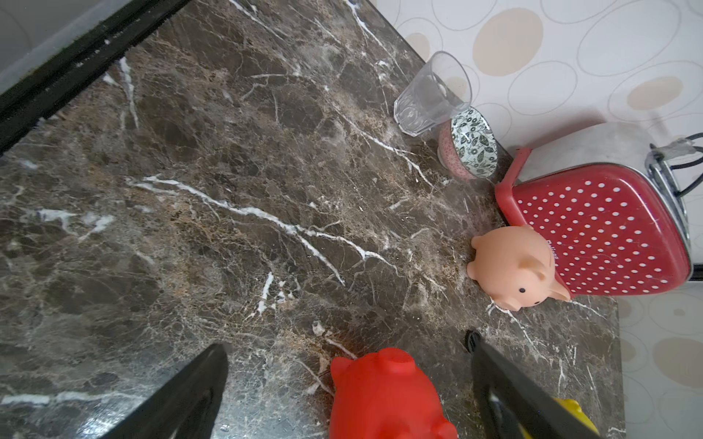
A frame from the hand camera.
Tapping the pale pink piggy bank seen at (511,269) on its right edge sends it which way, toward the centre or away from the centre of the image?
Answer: toward the centre
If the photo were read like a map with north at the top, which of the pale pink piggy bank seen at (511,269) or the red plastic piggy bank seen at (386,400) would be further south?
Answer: the red plastic piggy bank
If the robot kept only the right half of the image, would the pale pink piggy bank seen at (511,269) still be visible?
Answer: yes
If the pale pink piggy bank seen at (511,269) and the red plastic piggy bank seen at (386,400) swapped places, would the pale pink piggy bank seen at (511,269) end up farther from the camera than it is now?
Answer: no
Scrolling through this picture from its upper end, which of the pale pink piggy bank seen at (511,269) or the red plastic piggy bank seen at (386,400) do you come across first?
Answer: the pale pink piggy bank
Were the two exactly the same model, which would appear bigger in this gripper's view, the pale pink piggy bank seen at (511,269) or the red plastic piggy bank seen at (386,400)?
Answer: the red plastic piggy bank
